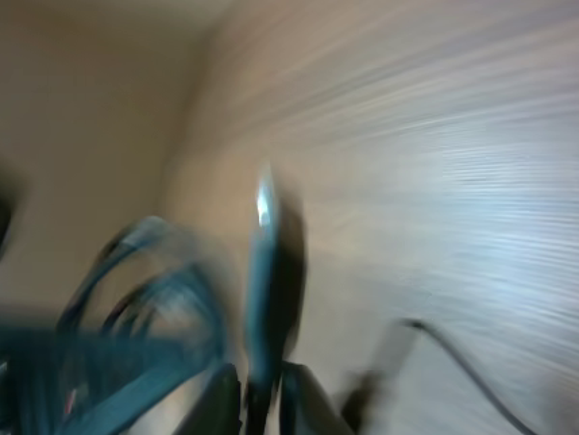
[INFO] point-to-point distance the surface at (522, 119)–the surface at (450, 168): 4.8 cm
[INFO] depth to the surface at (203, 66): 82.0 cm
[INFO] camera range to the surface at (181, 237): 70.3 cm
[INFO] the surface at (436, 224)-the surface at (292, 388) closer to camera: The surface at (292, 388)
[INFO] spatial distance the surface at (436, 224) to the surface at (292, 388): 21.4 cm
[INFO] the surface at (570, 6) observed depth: 23.1 cm
